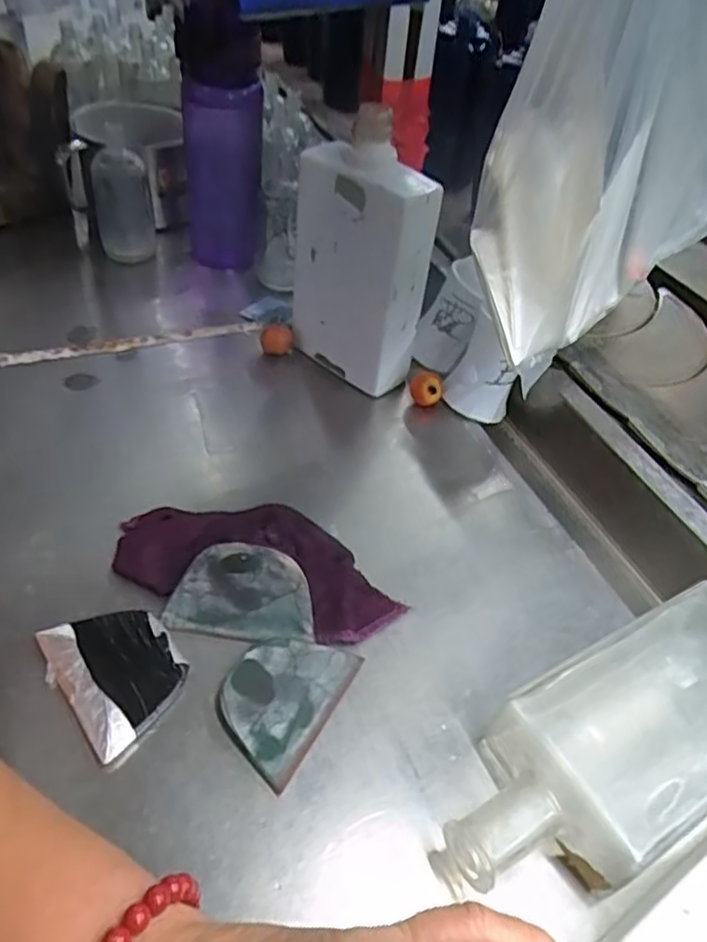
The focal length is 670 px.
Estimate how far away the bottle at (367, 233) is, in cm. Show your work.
Opposite edges: (378, 103), (357, 390)
Real size ≈ 23.0 cm
Size in the image = sqrt((378 - 357)^2 + (390 - 103)^2) = 288 px
Distance from the camera = focal length * real size / size in the image = 670 * 23.0 / 288 = 53.5 cm
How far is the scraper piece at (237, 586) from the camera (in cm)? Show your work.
Opposite edges: (162, 612), (314, 636)
Real size ≈ 9.1 cm
Size in the image = sqrt((314 - 162)^2 + (636 - 612)^2) = 154 px
Distance from the camera = focal length * real size / size in the image = 670 * 9.1 / 154 = 39.6 cm
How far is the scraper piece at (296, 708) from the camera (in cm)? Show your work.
Opposite edges: (351, 649), (267, 784)
Real size ≈ 8.7 cm
Size in the image = sqrt((351 - 267)^2 + (784 - 649)^2) = 159 px
Distance from the camera = focal length * real size / size in the image = 670 * 8.7 / 159 = 36.7 cm
